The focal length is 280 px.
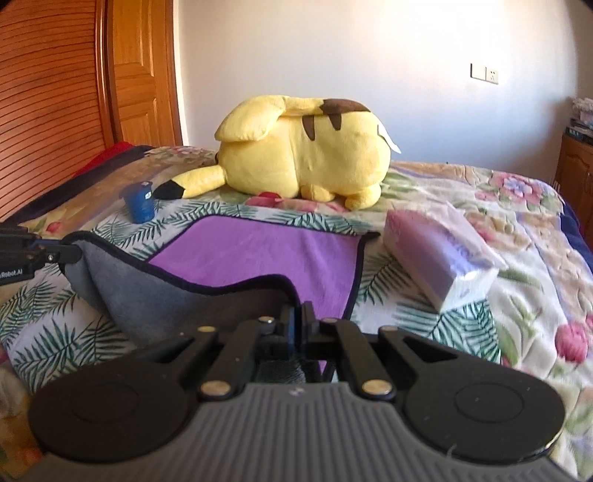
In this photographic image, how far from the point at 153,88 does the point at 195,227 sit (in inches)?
61.58

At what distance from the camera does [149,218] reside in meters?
0.471

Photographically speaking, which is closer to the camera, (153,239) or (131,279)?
(131,279)

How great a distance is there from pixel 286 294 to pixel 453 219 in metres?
0.269

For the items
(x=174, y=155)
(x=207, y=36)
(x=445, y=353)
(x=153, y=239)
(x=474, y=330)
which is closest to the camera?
(x=445, y=353)

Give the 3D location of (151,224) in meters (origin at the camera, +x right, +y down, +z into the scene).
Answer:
(-0.276, -0.036, 0.461)

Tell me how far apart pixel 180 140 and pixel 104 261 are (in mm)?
1862

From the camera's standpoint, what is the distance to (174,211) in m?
0.493

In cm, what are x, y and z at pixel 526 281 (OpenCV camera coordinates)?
(37.0, 6.2, 32.6)

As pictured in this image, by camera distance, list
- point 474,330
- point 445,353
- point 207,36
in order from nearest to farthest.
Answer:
point 445,353 < point 474,330 < point 207,36

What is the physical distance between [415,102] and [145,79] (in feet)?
5.284

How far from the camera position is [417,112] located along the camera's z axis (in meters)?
1.261

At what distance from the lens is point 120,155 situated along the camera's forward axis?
30.08 inches

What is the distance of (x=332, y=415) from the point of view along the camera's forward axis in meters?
0.048

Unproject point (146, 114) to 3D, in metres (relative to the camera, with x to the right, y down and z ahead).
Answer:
(-0.959, -0.816, 1.397)

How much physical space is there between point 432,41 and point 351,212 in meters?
1.239

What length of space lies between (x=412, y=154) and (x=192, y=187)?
1271 millimetres

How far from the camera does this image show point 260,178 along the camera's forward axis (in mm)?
557

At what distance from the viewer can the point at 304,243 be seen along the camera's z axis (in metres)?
0.392

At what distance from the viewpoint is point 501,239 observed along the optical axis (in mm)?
432

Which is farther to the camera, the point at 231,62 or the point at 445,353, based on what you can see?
the point at 231,62

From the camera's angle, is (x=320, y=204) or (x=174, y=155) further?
(x=174, y=155)

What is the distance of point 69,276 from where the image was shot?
7.82 inches
